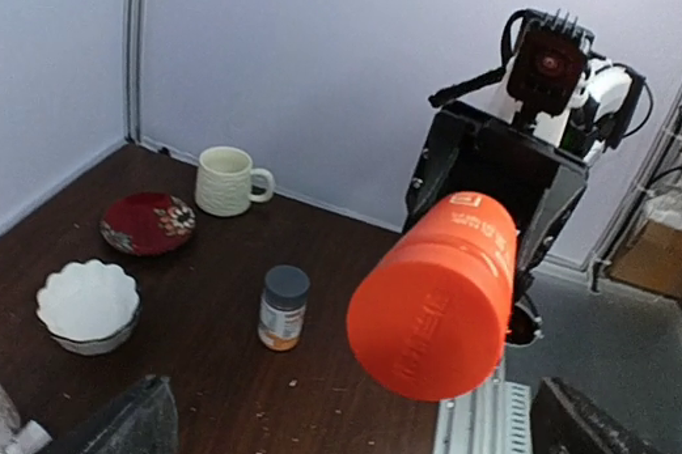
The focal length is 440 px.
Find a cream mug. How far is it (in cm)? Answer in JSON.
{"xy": [227, 174], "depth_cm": 68.9}
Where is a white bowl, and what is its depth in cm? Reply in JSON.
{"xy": [90, 304], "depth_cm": 49.5}
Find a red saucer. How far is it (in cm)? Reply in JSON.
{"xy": [151, 223], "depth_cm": 66.2}
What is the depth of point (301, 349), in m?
0.54
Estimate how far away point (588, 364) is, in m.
0.59
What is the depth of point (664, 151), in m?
0.64
